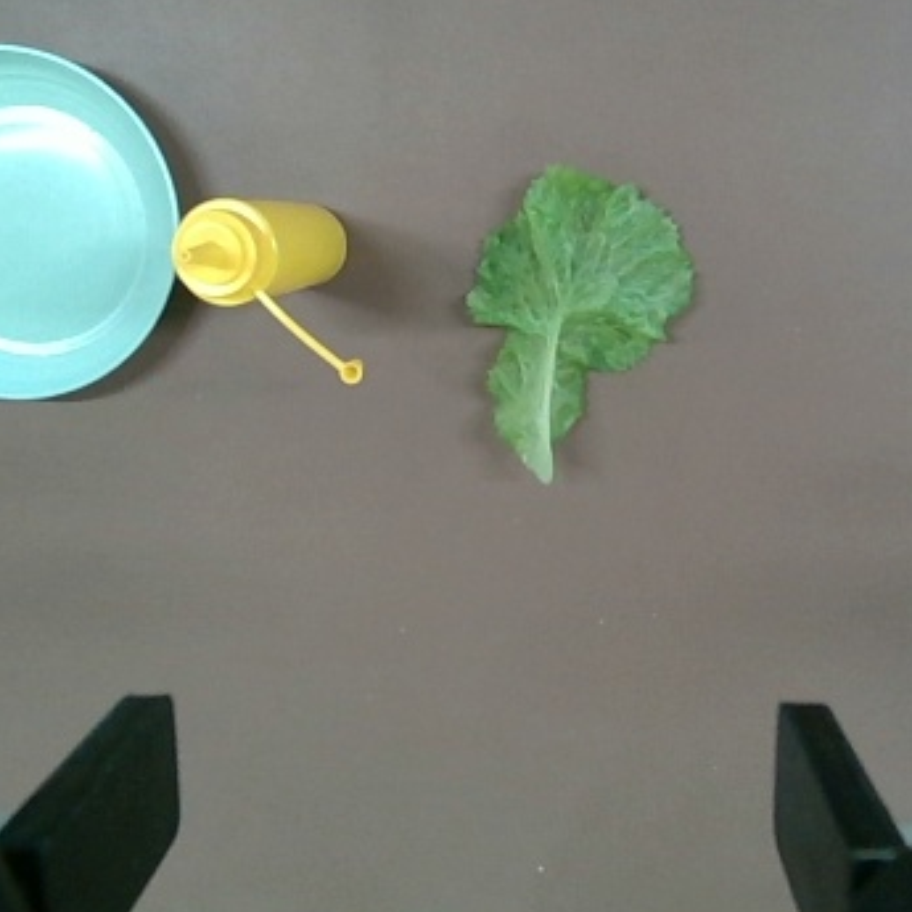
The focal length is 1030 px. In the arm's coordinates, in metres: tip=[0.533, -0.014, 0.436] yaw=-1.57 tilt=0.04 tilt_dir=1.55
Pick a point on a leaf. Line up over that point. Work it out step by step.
Leaf: at (585, 281)
Spot straight below the gripper: (559, 373)
Offset right in the image: about 0.015 m
Offset up in the image: about 0.052 m
Image right, in the arm's axes = (cos(yaw), sin(yaw)) = (cos(-1.57), sin(-1.57)) = (0.001, -1.000)
Image up, in the arm's axes = (-sin(yaw), cos(yaw)) = (1.000, 0.001)
Move = offset right * image right + offset up * image up = 0.015 * (0.001, -1.000) + 0.052 * (1.000, 0.001) = (0.052, -0.015) m
Goal = tip + move = (0.533, -0.014) + (0.052, -0.015) = (0.585, -0.029) m
Length of the move = sqrt(0.052^2 + (-0.015)^2) = 0.054 m
Lined up before moving (within 0.02 m)? 0.054 >= 0.02, so no
